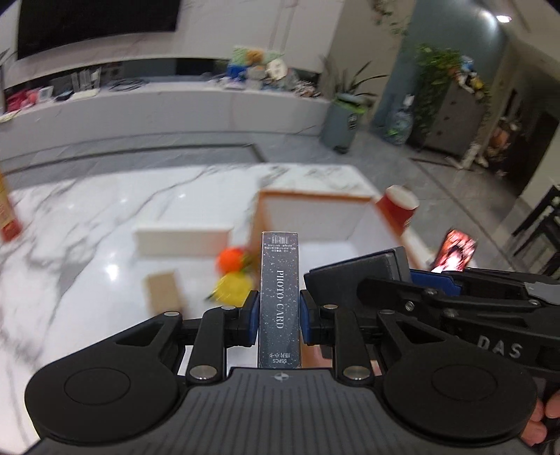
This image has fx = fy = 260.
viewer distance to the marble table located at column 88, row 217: 404 mm
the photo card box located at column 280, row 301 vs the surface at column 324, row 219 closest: the photo card box located at column 280, row 301
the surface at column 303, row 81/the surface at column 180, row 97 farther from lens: the surface at column 303, row 81
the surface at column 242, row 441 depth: 39 mm
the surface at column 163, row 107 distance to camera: 1319 mm
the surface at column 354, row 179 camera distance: 721 mm
